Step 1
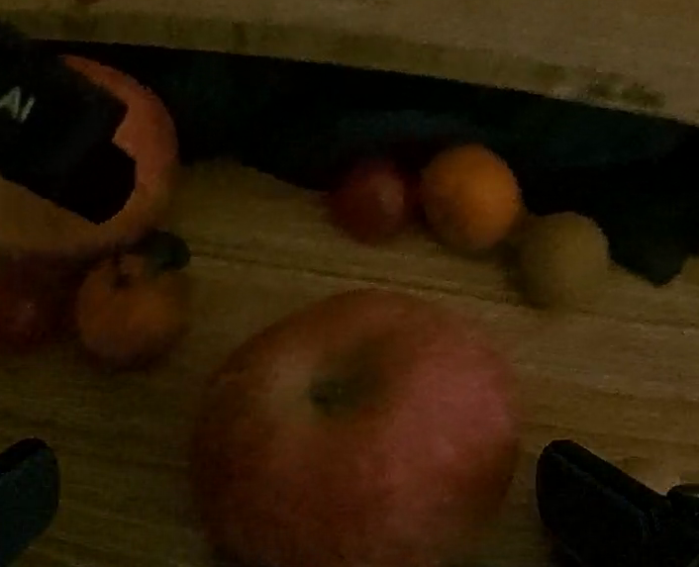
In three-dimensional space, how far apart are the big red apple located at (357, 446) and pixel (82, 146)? 7.1 centimetres
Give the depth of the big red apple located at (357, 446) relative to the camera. 13.3 centimetres
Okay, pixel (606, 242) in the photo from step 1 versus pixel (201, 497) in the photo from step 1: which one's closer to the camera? pixel (201, 497) in the photo from step 1
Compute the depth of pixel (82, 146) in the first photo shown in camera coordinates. 10.7 centimetres
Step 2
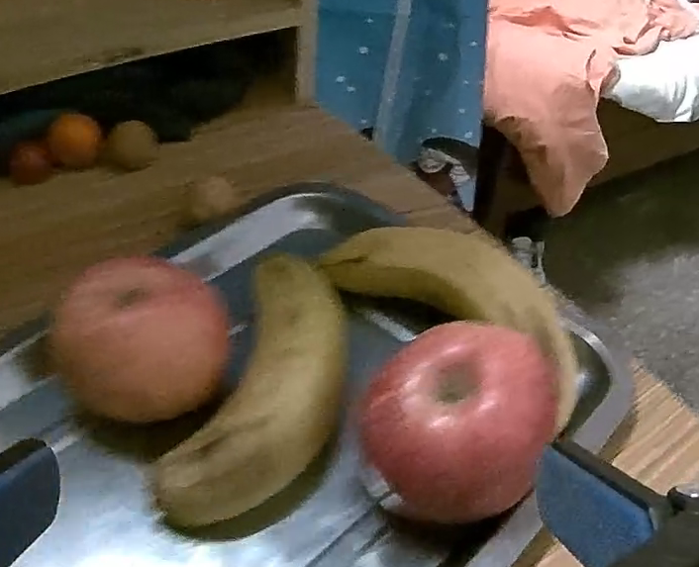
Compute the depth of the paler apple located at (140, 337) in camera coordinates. 25.2 centimetres
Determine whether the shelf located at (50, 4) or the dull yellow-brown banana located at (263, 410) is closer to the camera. the dull yellow-brown banana
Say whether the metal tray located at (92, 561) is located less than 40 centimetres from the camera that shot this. yes
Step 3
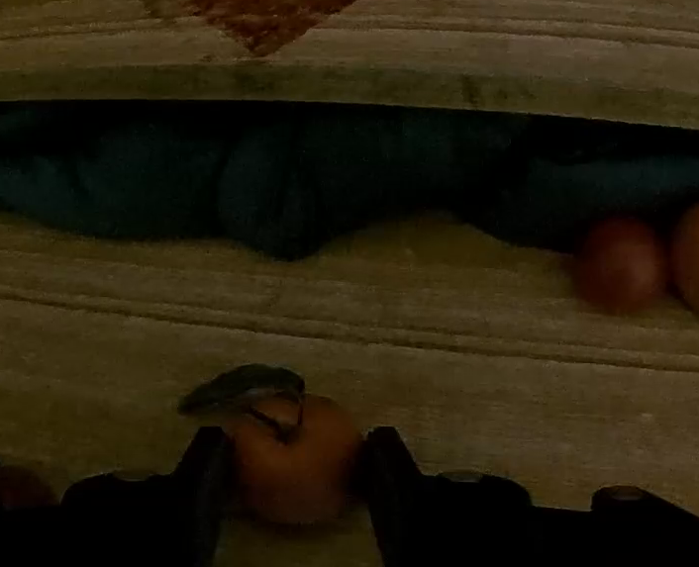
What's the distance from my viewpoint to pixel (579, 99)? 15.7 centimetres
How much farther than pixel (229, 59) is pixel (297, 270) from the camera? 4.6 centimetres
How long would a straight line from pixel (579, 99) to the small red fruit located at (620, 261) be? 4.9 centimetres
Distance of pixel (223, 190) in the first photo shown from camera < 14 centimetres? no
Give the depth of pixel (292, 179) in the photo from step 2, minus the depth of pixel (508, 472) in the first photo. 27.5 centimetres
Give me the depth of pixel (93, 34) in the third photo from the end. 20.2 centimetres
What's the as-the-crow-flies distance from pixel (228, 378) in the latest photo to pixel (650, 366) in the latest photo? 11.1 centimetres
